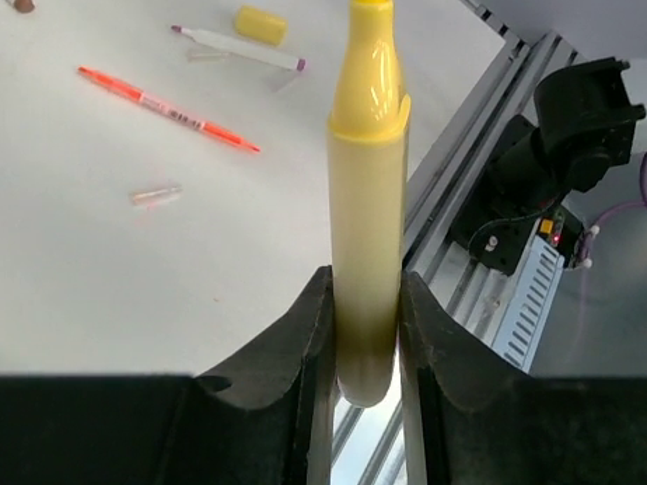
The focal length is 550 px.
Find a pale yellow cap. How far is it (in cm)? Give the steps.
Pixel: (261, 24)
Edge pixels: (236, 18), (285, 34)
Apparent span = sqrt((285 - 236)^2 + (34 - 18)^2) = 52 px
Physical span: about 4.3 cm
Distance = focal length * physical span / apparent span = 550 * 4.3 / 52 = 45.5 cm
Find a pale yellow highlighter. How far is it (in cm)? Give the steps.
Pixel: (369, 140)
Edge pixels: (329, 182), (405, 187)
Apparent span = sqrt((405 - 329)^2 + (187 - 182)^2) = 76 px
Physical span: about 1.4 cm
Distance = focal length * physical span / apparent span = 550 * 1.4 / 76 = 10.1 cm
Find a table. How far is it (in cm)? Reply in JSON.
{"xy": [42, 253], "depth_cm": 32.1}
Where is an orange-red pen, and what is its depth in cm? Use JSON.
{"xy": [168, 110], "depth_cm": 40.0}
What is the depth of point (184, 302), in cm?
34.8
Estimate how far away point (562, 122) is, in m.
0.423
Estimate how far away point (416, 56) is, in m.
0.576
